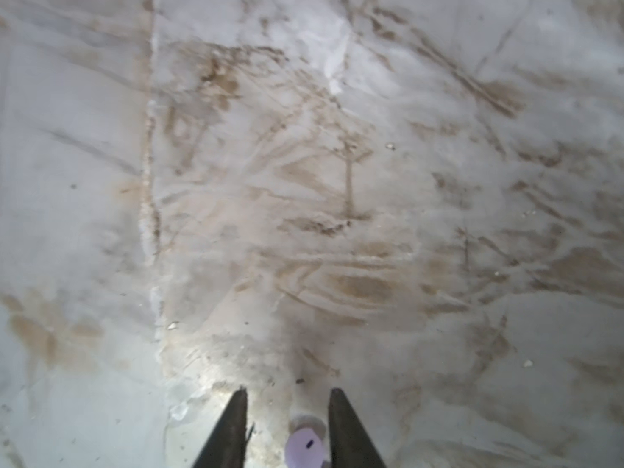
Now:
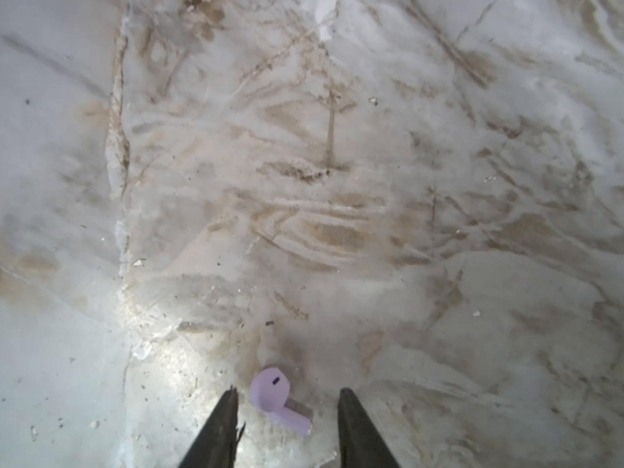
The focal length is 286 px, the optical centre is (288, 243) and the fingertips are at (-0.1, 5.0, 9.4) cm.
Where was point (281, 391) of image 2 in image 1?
[316, 455]
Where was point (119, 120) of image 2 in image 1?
[149, 193]
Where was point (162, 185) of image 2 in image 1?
[191, 250]
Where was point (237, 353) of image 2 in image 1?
[269, 413]
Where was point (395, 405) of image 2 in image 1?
out of view
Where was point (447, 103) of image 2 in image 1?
[470, 138]
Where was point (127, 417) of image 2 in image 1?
out of view
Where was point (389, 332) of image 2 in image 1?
[428, 386]
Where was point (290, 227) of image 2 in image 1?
[314, 282]
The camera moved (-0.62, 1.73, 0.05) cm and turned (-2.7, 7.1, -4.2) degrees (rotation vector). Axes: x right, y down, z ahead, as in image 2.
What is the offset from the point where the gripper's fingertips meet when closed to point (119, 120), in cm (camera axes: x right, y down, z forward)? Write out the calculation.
Same point in image 1: (149, 193)
Lens distortion: small, but non-square pixels can throw off triangulation
Depth: about 12.7 cm
Right of the camera: about -7.5 cm
Down from the camera: about -5.1 cm
Offset = (right, down, depth) - fingertips = (-7.5, -5.1, 12.7) - (-0.1, 5.0, 9.4) = (-7.4, -10.1, 3.3) cm
Is that point where the fingertips would close? no
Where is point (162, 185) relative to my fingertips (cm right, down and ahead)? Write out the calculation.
Same point in image 1: (191, 250)
Lens distortion: small, but non-square pixels can throw off triangulation
Depth: about 12.7 cm
Right of the camera: about -5.6 cm
Down from the camera: about -2.4 cm
Offset = (right, down, depth) - fingertips = (-5.6, -2.4, 12.7) - (-0.1, 5.0, 9.4) = (-5.5, -7.4, 3.3) cm
Is that point where the fingertips would close? no
